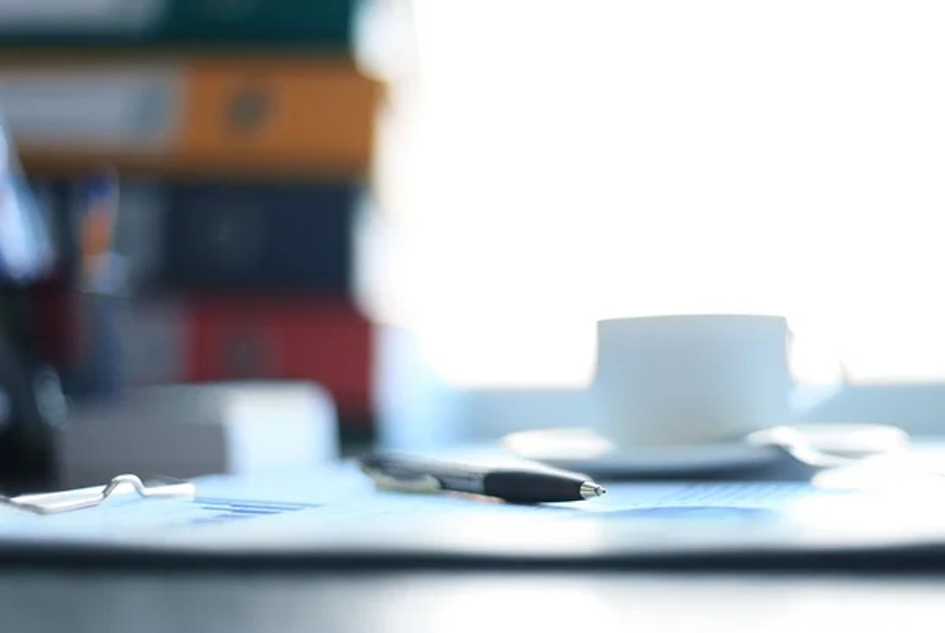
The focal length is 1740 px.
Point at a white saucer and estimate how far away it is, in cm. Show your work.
Location: (635, 457)
Endpoints: (503, 444), (783, 457)
Size in pixels = sqrt((783 - 503)**2 + (457 - 444)**2) = 280 px
Actual size ~ 11.1 cm
Depth = focal length * actual size / size in pixels = 1740 * 11.1 / 280 = 69.0 cm
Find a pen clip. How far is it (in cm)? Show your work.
Location: (403, 484)
Endpoints: (364, 473), (441, 488)
Size in pixels = sqrt((441 - 364)**2 + (488 - 473)**2) = 78 px
Actual size ~ 3.0 cm
Depth = focal length * actual size / size in pixels = 1740 * 3.0 / 78 = 66.9 cm
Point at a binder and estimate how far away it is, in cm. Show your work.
Location: (224, 232)
Endpoints: (54, 222), (353, 238)
Size in pixels = sqrt((353 - 54)**2 + (238 - 222)**2) = 299 px
Actual size ~ 28.7 cm
Depth = focal length * actual size / size in pixels = 1740 * 28.7 / 299 = 167.0 cm
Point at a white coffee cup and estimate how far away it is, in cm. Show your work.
Location: (692, 378)
Endpoints: (592, 386), (789, 369)
Size in pixels = sqrt((789 - 592)**2 + (386 - 369)**2) = 198 px
Actual size ~ 8.3 cm
Depth = focal length * actual size / size in pixels = 1740 * 8.3 / 198 = 72.9 cm
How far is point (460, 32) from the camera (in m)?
1.909
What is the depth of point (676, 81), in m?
1.829
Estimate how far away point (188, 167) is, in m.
1.672
